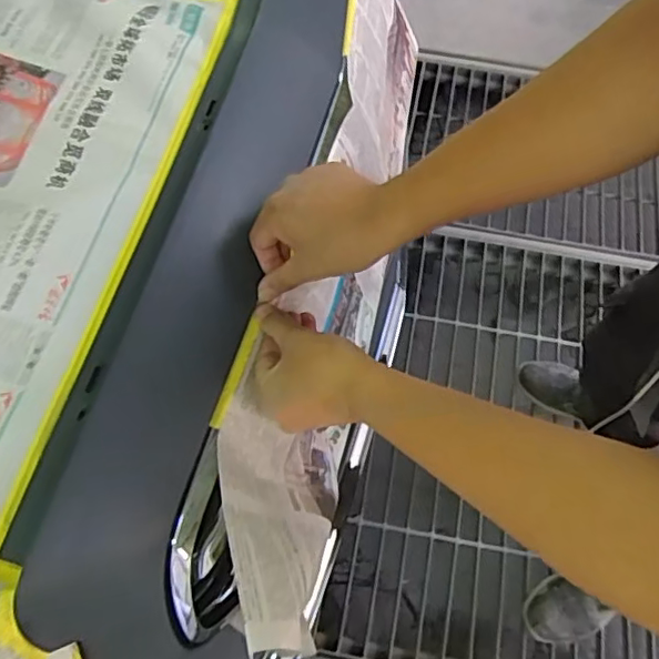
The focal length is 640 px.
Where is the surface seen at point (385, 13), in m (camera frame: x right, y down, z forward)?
(0.066, -0.373, 0.744)

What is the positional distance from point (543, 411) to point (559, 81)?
99.1 cm

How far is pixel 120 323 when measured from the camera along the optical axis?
1.584 feet

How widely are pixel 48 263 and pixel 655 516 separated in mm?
431

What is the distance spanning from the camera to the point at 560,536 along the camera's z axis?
31.2cm

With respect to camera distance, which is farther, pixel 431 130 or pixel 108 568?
pixel 431 130

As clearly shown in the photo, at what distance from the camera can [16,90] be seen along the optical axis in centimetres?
54.3

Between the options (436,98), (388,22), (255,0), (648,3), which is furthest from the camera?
(436,98)

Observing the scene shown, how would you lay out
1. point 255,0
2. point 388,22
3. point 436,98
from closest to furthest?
1. point 255,0
2. point 388,22
3. point 436,98

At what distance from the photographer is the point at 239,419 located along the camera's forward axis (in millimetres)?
508

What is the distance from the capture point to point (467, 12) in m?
1.812

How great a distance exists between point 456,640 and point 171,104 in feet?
3.512

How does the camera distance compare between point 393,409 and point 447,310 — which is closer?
point 393,409

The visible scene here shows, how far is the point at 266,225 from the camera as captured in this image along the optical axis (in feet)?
1.560

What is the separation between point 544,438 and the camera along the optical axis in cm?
35.8

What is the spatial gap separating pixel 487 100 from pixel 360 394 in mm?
1448

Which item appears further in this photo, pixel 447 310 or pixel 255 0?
pixel 447 310

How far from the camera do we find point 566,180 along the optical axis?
1.333 ft

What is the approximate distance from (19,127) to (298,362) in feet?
1.003

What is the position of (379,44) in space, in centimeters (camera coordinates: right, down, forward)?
(5.8, -32.6, 72.3)

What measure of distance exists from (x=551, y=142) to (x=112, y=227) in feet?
1.093

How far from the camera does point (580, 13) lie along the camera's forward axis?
5.768 feet

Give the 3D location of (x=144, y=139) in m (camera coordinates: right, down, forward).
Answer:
(-0.154, -0.160, 0.543)
